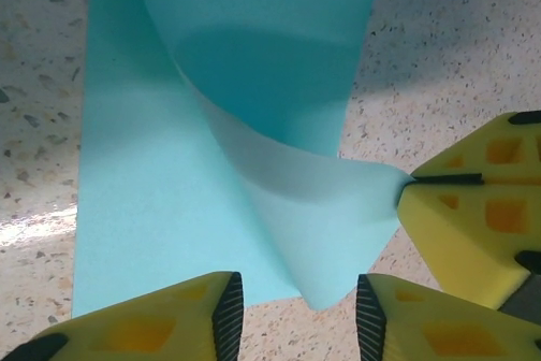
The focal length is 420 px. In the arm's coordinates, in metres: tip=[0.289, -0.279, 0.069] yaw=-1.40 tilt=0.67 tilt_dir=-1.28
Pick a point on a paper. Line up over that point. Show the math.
Paper: at (190, 195)
Spot straight below the gripper: (189, 189)
Gap right in the image: about 0.000 m
Gap up in the image: about -0.002 m
Image right, in the arm's axes = (cos(yaw), sin(yaw)) = (cos(-1.40), sin(-1.40)) = (0.170, -0.985)
Image up, in the arm's axes = (-sin(yaw), cos(yaw)) = (0.985, 0.170)
Move = gap right * image right + gap up * image up = 0.000 * (0.170, -0.985) + (-0.002) * (0.985, 0.170) = (-0.002, 0.000) m
Target = tip + move = (0.289, -0.279) + (-0.002, 0.000) = (0.287, -0.279) m
Distance to move = sqrt((-0.002)^2 + 0.000^2) = 0.002 m
Lined up to begin with (within 0.02 m)? 0.002 < 0.02, so yes
